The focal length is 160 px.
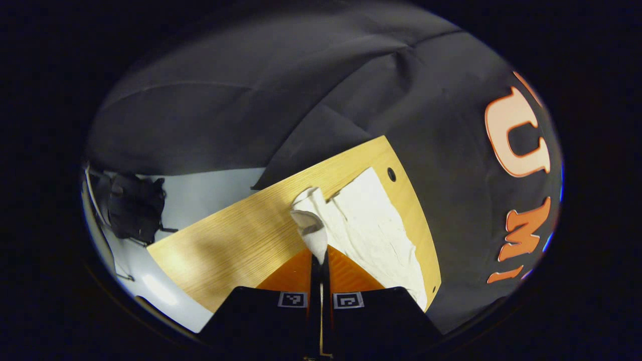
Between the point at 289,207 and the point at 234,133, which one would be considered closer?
the point at 289,207

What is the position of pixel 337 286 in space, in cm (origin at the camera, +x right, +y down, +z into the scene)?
(1.1, 7.0, 7.6)

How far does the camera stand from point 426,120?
448 mm

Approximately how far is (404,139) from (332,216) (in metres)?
0.496

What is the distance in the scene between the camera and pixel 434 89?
341mm

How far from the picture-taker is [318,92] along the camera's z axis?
0.463 meters

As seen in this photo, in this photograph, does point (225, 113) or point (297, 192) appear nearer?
point (297, 192)

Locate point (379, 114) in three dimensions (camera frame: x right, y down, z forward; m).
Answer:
(0.238, -0.308, 0.554)

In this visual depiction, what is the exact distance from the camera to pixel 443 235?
1.968 feet

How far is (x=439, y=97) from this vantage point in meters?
0.350

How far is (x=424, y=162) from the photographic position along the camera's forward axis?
21.78 inches

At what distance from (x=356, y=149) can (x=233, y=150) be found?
0.538 m

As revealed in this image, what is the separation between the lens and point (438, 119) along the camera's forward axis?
1.351 ft

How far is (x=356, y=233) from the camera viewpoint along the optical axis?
342 mm

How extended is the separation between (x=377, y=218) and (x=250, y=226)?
0.327 meters

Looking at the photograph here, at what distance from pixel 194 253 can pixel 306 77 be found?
0.535 m

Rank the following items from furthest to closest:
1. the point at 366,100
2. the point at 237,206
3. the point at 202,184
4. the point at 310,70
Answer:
the point at 202,184 > the point at 366,100 > the point at 310,70 > the point at 237,206

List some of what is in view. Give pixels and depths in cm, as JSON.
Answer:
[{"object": "desk", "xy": [235, 245], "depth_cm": 19.0}, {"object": "trousers", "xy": [374, 220], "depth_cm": 39.7}]
